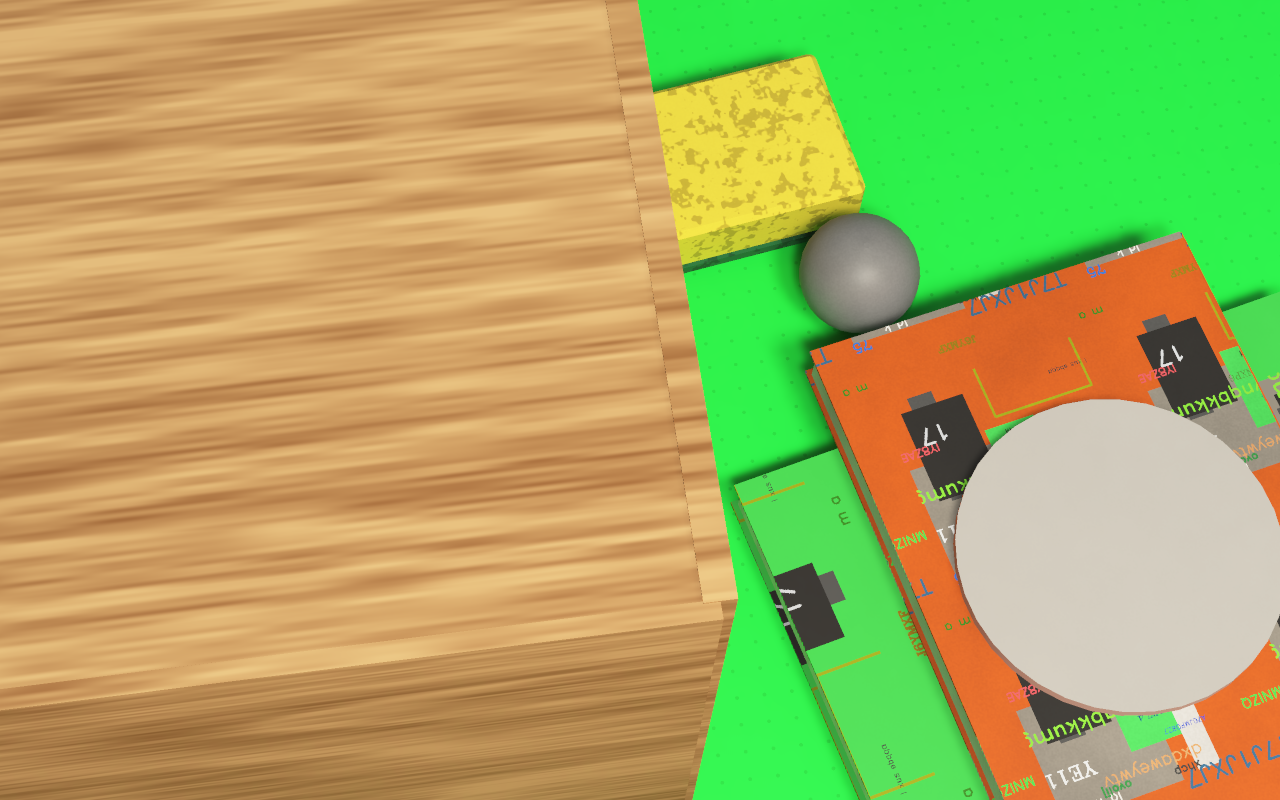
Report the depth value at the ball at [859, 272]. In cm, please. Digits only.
78.2
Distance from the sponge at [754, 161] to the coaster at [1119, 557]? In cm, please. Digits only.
17.8
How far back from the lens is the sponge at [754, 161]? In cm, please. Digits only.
80.7
